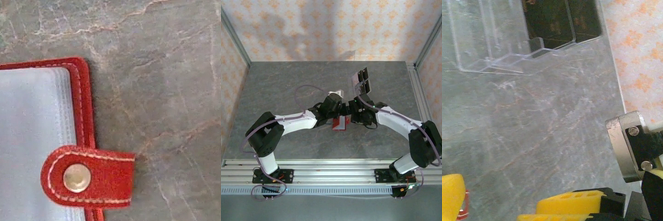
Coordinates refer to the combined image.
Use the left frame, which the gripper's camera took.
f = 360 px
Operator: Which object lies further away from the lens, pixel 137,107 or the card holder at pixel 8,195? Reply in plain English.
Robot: Looks like the card holder at pixel 8,195.
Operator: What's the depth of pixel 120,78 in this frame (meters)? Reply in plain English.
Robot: I'd estimate 0.152 meters.
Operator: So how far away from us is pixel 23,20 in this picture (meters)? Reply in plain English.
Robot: Somewhere near 0.170 meters.
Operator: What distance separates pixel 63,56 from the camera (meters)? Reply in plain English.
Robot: About 0.163 meters from the camera.
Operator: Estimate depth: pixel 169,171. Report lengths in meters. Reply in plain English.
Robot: Approximately 0.145 meters.
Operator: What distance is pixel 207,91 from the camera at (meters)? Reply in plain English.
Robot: It's 0.136 meters away.
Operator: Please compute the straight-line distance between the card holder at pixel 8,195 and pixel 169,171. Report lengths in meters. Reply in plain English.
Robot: I get 0.077 meters.
